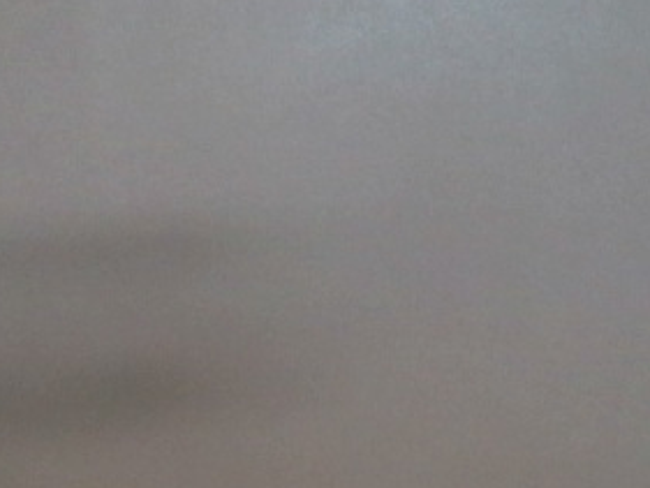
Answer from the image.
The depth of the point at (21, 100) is 22.9 inches.
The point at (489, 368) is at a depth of 24.7 inches.
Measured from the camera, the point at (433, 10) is 23.2 inches away.
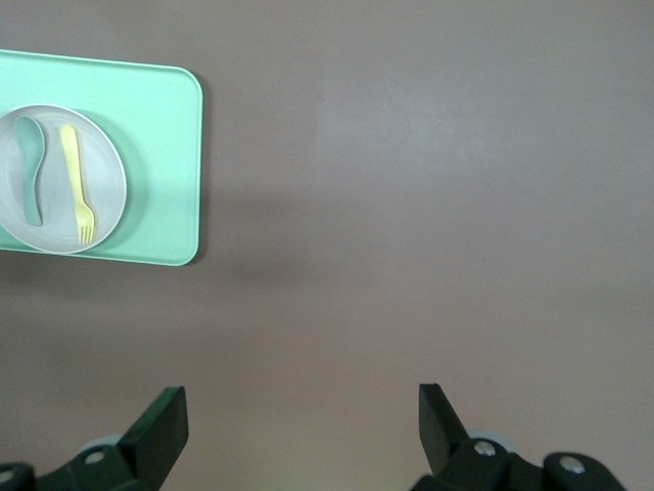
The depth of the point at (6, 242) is 22.3 inches.
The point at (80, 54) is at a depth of 20.2 inches.
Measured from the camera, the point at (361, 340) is 23.1 inches away.
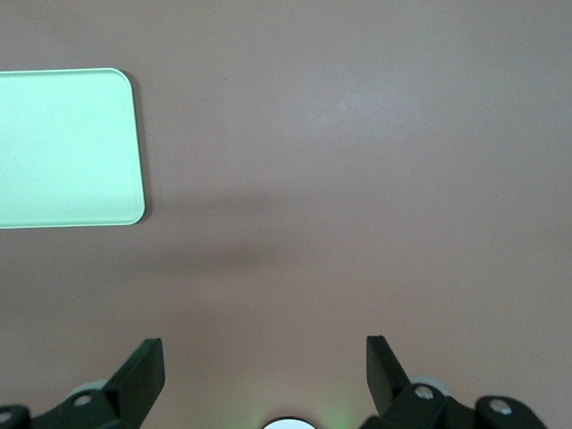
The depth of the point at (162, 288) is 25.5 inches.
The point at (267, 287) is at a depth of 25.4 inches.
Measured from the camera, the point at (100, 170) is 23.8 inches away.
